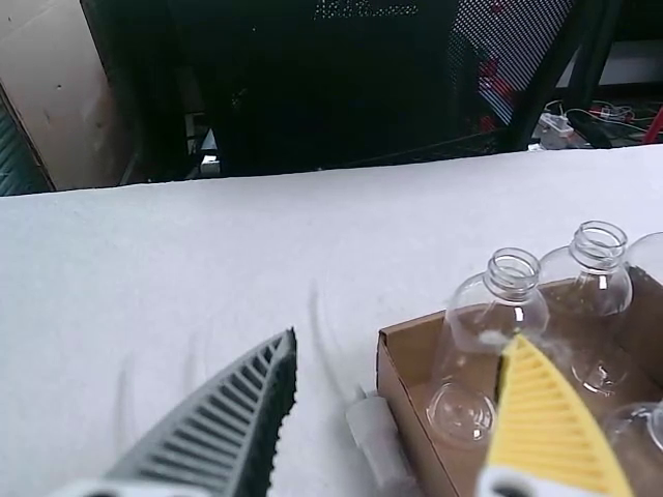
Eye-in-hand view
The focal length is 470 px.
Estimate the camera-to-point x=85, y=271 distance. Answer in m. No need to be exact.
roughly 0.39 m
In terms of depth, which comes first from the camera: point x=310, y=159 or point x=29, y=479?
point x=29, y=479
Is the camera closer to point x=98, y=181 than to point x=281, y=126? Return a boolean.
false
